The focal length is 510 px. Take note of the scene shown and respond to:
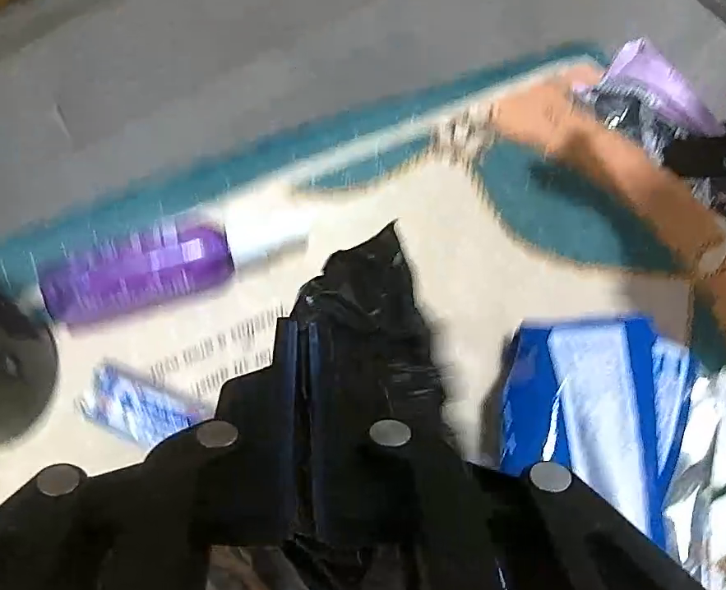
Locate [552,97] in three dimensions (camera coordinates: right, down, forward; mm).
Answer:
(127, -123, 295)

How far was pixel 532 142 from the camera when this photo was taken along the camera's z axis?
282 mm

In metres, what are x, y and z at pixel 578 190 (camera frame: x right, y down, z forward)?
(0.127, -0.057, 0.273)

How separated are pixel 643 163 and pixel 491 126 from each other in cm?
10.6

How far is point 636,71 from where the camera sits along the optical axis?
194 mm

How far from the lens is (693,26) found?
2.534 ft

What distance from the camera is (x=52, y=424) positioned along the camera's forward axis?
198mm

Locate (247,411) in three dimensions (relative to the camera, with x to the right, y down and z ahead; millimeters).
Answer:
(-21, 22, 91)

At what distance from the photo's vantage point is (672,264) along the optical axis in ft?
0.85

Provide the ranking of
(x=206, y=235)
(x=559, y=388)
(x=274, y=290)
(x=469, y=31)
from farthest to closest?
(x=469, y=31) > (x=274, y=290) > (x=206, y=235) > (x=559, y=388)

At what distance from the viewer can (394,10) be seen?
676 mm

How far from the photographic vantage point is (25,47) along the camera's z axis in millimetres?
601

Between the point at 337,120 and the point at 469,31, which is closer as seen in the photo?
the point at 337,120

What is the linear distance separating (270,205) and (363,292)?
4.68 inches

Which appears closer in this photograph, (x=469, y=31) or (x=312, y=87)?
(x=312, y=87)

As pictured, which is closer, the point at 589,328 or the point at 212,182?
the point at 589,328

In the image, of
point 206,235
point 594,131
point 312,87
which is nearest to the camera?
point 206,235

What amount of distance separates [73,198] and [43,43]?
340 mm

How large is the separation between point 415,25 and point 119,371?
2.144 ft

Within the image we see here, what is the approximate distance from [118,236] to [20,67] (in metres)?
0.62

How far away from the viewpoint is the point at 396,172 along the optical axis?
26.5cm

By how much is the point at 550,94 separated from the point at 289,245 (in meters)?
0.20

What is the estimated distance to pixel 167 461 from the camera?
7.4cm
